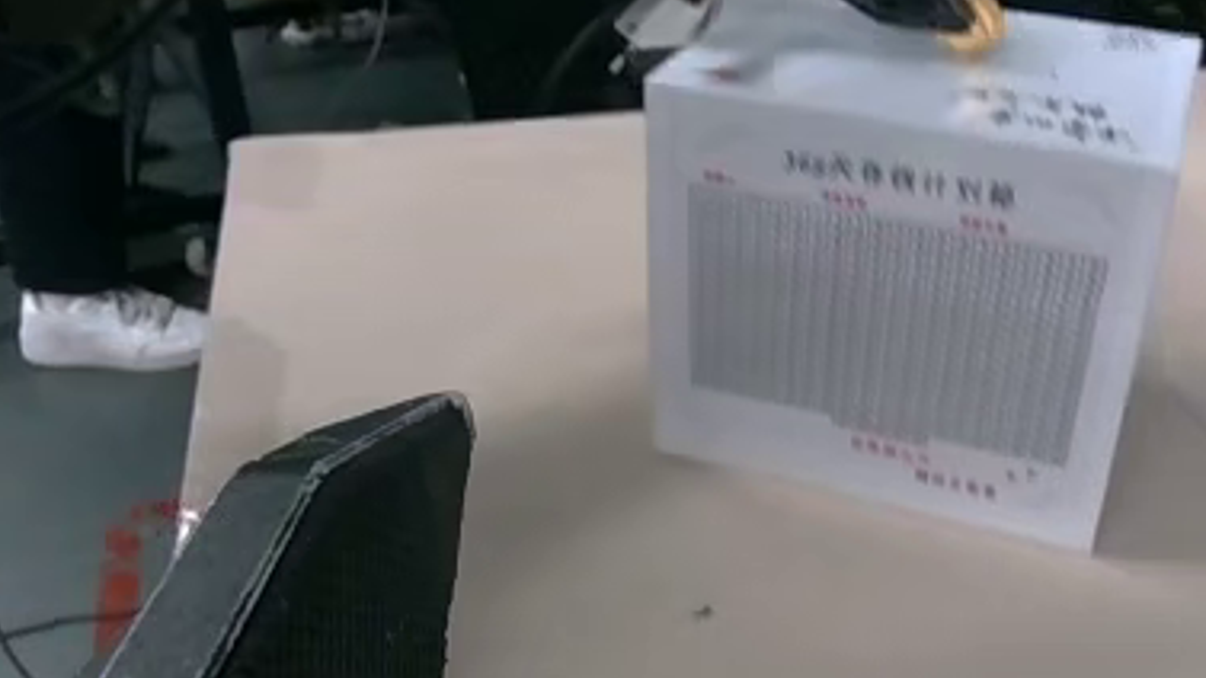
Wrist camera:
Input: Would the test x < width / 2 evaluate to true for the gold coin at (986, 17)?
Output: no
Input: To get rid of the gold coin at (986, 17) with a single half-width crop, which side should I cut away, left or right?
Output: right
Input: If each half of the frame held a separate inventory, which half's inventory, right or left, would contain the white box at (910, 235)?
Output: right
